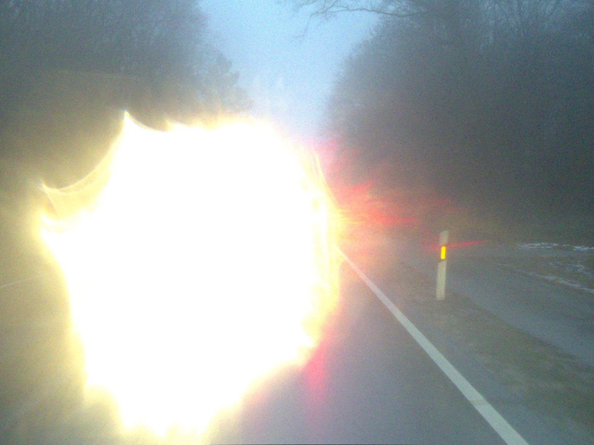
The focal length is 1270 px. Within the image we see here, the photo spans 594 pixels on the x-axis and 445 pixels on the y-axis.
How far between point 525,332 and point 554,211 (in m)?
39.1

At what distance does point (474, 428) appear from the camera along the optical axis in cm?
867

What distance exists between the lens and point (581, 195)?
53.5 metres

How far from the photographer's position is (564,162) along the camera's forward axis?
5381cm

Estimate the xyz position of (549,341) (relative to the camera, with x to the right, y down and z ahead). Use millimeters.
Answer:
(2856, 1336, 14370)

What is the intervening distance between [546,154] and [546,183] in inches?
47.8

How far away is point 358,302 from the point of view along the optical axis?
2302 cm

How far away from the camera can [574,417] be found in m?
9.07

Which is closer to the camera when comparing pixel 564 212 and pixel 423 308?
pixel 423 308

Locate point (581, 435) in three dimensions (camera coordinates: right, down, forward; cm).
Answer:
(192, 142, 855)

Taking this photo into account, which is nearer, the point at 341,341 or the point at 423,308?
the point at 423,308

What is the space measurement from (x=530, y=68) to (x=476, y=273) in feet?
116

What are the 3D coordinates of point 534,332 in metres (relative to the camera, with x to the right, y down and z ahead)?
(2.68, 1.24, 14.37)

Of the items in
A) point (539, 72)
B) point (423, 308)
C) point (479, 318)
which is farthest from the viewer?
point (539, 72)

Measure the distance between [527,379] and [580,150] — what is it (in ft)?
144

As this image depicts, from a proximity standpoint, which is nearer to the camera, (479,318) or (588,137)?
(479,318)

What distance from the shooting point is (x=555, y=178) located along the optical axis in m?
53.5

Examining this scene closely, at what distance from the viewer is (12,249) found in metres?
45.3

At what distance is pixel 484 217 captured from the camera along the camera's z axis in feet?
62.7

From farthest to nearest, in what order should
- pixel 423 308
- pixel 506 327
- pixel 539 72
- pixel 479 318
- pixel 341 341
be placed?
pixel 539 72 > pixel 341 341 > pixel 423 308 > pixel 479 318 > pixel 506 327

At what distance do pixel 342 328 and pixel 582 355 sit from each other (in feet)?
34.0

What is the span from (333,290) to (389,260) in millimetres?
3750

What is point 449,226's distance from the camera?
755 inches
